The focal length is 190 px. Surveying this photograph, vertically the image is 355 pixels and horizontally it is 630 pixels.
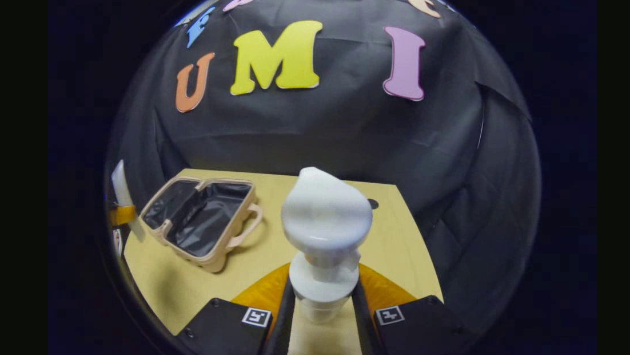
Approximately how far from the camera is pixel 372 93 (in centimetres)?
59.3

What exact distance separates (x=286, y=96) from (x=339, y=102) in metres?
0.195

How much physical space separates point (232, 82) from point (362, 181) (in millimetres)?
733

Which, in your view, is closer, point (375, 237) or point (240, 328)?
point (240, 328)

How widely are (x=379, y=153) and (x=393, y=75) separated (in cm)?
35.8

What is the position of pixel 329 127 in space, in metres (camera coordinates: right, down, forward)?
(0.054, -0.212, 0.682)

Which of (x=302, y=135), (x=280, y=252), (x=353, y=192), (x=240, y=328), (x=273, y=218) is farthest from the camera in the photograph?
(x=302, y=135)

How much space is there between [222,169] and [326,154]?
1.680 ft

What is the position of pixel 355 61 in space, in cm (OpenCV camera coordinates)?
(13.8, -47.4, 53.8)

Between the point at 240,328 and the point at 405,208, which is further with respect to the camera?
the point at 405,208

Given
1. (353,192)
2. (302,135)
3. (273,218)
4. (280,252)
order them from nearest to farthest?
(353,192) < (280,252) < (273,218) < (302,135)

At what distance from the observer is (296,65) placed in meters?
0.572

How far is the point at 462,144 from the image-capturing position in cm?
64.3

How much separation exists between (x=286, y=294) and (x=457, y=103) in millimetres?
893

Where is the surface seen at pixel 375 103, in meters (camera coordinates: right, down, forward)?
(0.213, -0.312, 0.613)

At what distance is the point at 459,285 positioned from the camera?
23.68 inches

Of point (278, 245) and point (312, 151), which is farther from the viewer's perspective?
point (312, 151)

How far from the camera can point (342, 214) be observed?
7.5 centimetres

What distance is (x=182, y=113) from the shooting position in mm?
730

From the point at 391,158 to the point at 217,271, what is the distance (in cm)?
74.0

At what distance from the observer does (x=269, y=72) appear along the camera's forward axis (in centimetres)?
59.8

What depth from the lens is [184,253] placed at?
0.336 meters

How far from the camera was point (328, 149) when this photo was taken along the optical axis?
28.78 inches
